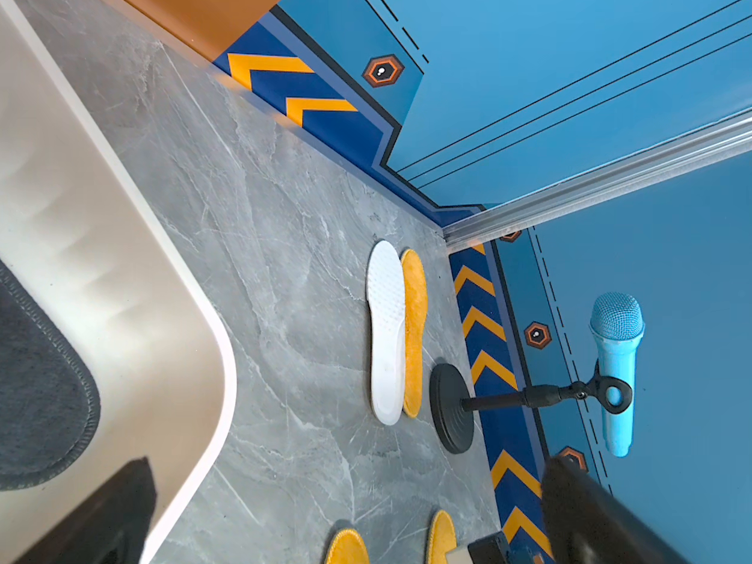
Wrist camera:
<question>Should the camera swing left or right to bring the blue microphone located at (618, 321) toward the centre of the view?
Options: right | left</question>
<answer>right</answer>
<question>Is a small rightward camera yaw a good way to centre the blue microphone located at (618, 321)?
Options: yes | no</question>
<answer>yes</answer>
